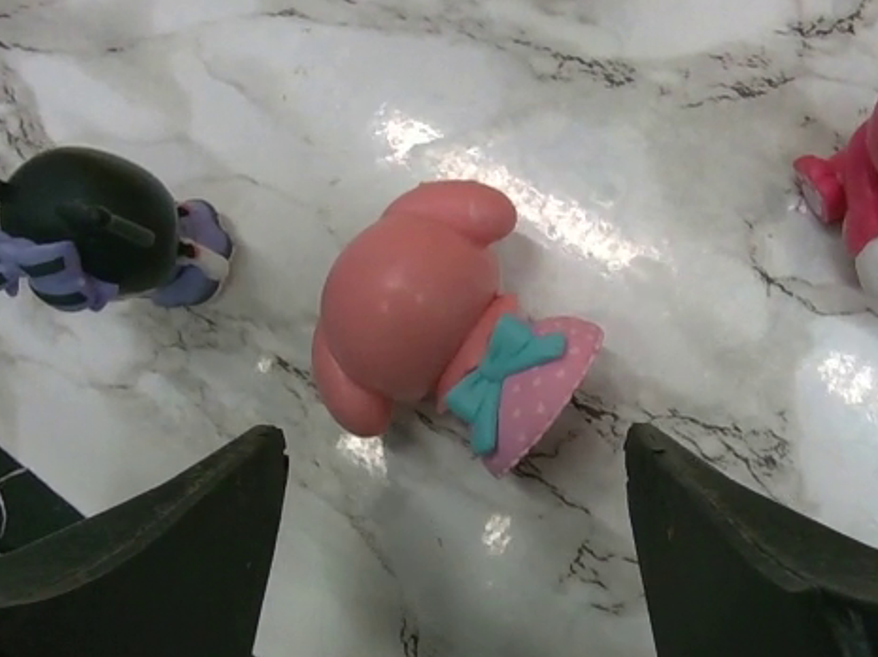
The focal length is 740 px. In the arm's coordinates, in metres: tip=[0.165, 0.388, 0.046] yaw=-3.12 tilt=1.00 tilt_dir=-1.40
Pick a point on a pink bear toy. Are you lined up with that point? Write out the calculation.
Pink bear toy: at (416, 323)
Where the gripper would land if it went straight down: (486, 443)
Offset right in the image ≈ -0.005 m
Offset up in the image ≈ 0.024 m
Image right, in the arm's axes = (cos(yaw), sin(yaw)) = (cos(-3.12), sin(-3.12)) = (-1.000, -0.022)
Image up, in the arm's axes = (-sin(yaw), cos(yaw)) = (0.022, -1.000)
Move = offset right · image right + offset up · image up = -0.005 · (-1.000, -0.022) + 0.024 · (0.022, -1.000) = (0.006, -0.024) m
Target = tip + move = (0.165, 0.388) + (0.006, -0.024) = (0.171, 0.364) m
Distance to move = √(0.006² + (-0.024)²) = 0.025 m
Lined up (within 0.02 m)? 0.025 ≥ 0.02, so no
